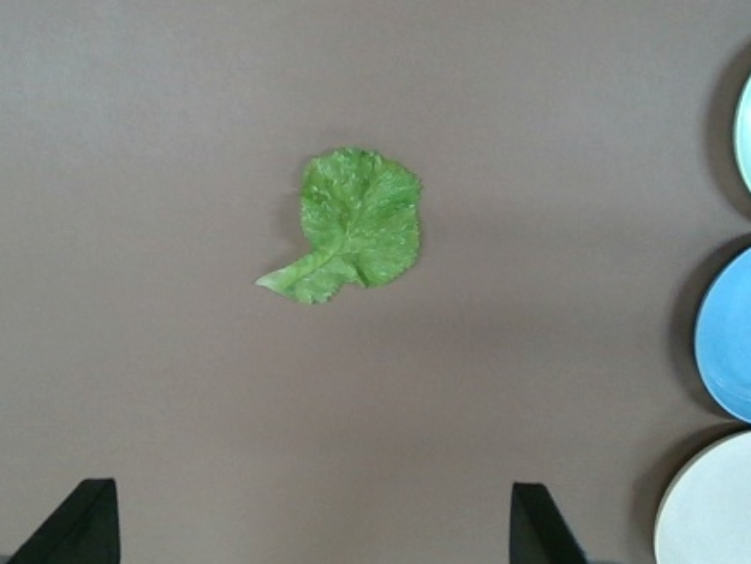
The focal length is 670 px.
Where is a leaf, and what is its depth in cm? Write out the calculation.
Position in the image: (360, 200)
Endpoints: (323, 301), (384, 159)
Size in pixels = √((384 − 323)² + (301 − 159)²) = 155 px
Actual size ≈ 14.3 cm
Depth = focal length × actual size / size in pixels = 670 × 14.3 / 155 = 61.8 cm
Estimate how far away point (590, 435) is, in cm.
67.6
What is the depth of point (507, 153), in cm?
61.7
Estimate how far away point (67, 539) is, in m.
0.126
